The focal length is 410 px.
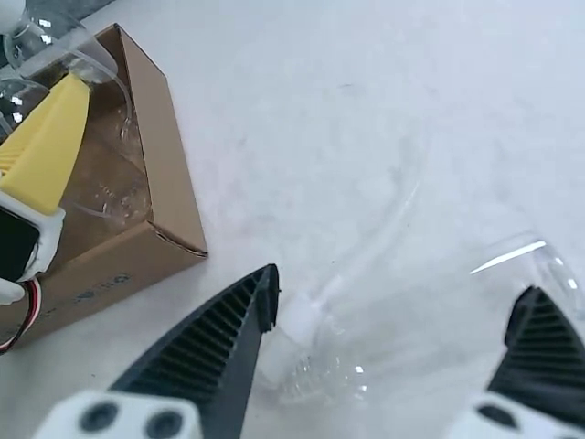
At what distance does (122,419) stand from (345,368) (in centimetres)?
13.8

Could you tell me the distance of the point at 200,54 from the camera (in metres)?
0.31

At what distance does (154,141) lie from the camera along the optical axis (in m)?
0.23

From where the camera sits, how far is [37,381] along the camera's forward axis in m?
0.24

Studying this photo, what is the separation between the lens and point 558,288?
17.7cm

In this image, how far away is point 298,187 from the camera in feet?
0.78

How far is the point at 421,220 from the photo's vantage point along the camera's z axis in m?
0.21

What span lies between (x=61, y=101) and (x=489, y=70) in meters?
0.22

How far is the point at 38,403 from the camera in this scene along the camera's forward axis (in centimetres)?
23.6

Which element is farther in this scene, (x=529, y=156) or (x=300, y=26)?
(x=300, y=26)

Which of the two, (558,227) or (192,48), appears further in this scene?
(192,48)

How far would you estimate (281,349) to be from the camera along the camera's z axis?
20.5 cm

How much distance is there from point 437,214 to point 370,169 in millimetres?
44

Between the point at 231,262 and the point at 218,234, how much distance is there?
2.1cm

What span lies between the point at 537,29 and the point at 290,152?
15.1 cm

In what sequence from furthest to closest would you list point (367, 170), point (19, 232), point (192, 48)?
1. point (192, 48)
2. point (367, 170)
3. point (19, 232)

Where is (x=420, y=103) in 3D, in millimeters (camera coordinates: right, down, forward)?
(68, -65, 232)

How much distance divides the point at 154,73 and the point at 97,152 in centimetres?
7.2

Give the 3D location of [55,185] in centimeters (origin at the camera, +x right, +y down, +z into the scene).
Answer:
(-10.5, -1.5, 17.8)

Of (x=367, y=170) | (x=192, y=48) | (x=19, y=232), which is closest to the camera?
(x=19, y=232)

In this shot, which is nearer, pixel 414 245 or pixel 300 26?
pixel 414 245

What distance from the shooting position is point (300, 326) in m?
0.21

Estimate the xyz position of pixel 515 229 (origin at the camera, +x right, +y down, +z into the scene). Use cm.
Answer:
(10.0, 0.4, 19.1)
